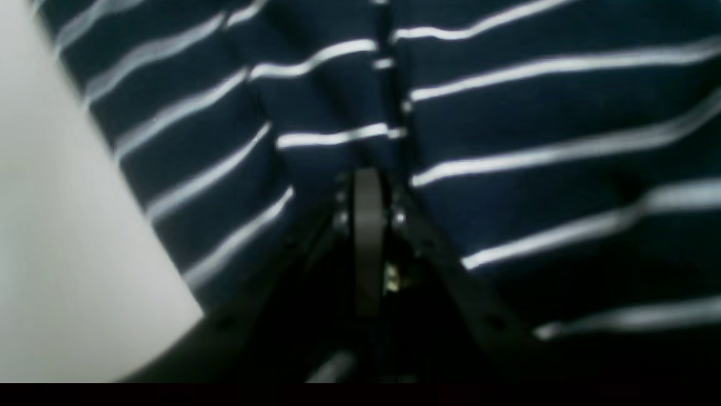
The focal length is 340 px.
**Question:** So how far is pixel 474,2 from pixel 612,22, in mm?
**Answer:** approx. 52 mm

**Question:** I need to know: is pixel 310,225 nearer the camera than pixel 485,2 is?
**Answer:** yes

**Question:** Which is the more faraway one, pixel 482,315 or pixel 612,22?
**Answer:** pixel 612,22

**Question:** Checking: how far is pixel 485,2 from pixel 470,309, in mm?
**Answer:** approx. 128 mm

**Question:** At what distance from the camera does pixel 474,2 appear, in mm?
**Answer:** approx. 138 mm

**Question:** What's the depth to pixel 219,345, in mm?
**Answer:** approx. 57 mm

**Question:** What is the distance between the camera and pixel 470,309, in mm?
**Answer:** approx. 63 mm

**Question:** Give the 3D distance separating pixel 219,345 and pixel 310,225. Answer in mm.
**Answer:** approx. 40 mm

